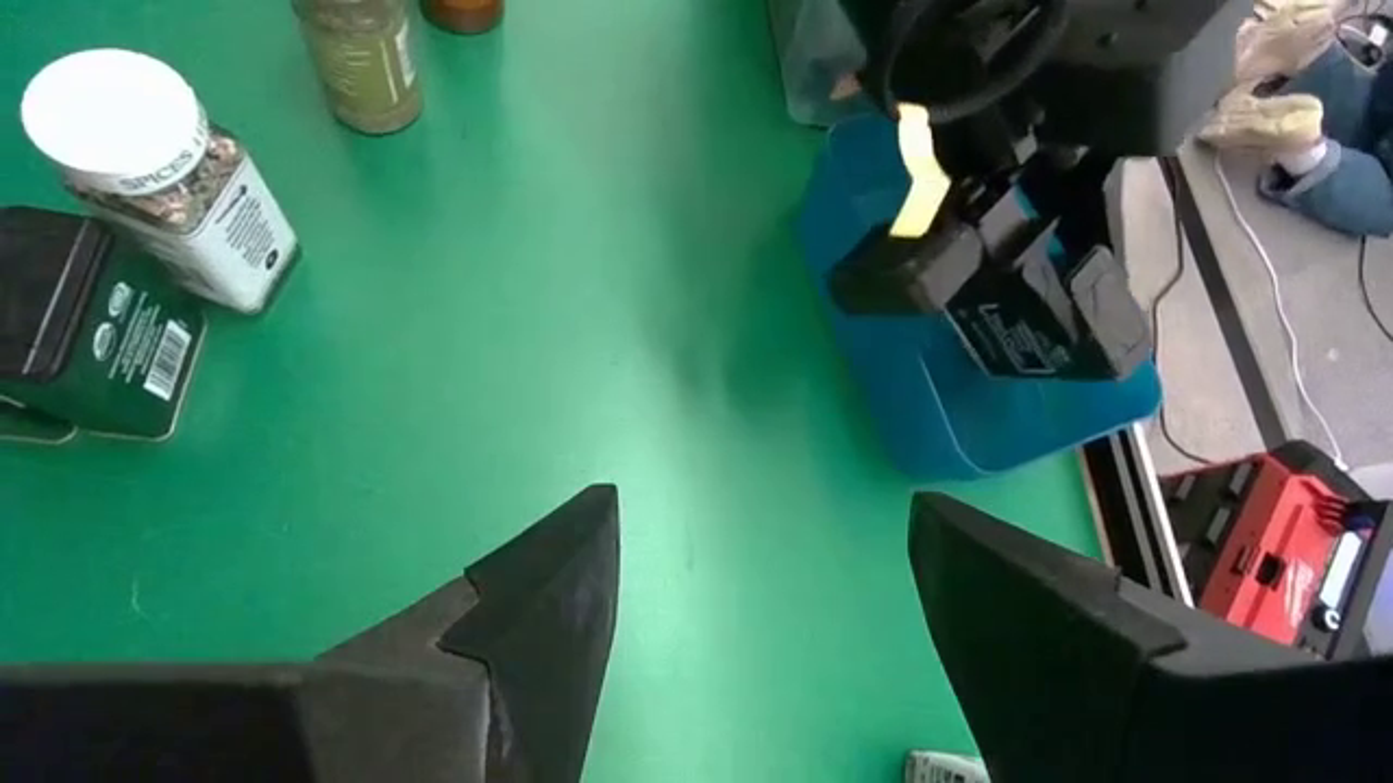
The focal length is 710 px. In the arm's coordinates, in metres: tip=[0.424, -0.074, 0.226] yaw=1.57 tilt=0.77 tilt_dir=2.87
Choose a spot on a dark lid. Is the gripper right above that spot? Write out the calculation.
Dark lid: at (55, 242)
Where the gripper would land: (606, 616)
Offset right in the picture ~ -0.193 m
Offset up in the picture ~ 0.106 m
Picture right, in the arm's axes = (cos(yaw), sin(yaw)) = (cos(1.57), sin(1.57)) = (0.001, 1.000)
Picture up, in the arm's axes = (-sin(yaw), cos(yaw)) = (-1.000, 0.001)
Move = offset right * picture right + offset up * picture up = -0.193 * (0.001, 1.000) + 0.106 * (-1.000, 0.001) = (-0.106, -0.193) m
New position = tip + move = (0.424, -0.074) + (-0.106, -0.193) = (0.318, -0.267) m
Distance to move = sqrt((-0.106)**2 + (-0.193)**2) = 0.220 m
Lined up (within 0.02 m)? 0.220 >= 0.02, so no
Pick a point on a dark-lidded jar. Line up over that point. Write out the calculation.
Dark-lidded jar: at (355, 31)
Where the gripper would land: (606, 616)
Offset right in the picture ~ -0.125 m
Offset up in the picture ~ 0.223 m
Picture right, in the arm's axes = (cos(yaw), sin(yaw)) = (cos(1.57), sin(1.57)) = (0.001, 1.000)
Picture up, in the arm's axes = (-sin(yaw), cos(yaw)) = (-1.000, 0.001)
Move = offset right * picture right + offset up * picture up = -0.125 * (0.001, 1.000) + 0.223 * (-1.000, 0.001) = (-0.223, -0.125) m
New position = tip + move = (0.424, -0.074) + (-0.223, -0.125) = (0.201, -0.199) m
Distance to move = sqrt((-0.223)**2 + (-0.125)**2) = 0.256 m
Lined up before moving (within 0.02 m)? 0.256 >= 0.02, so no
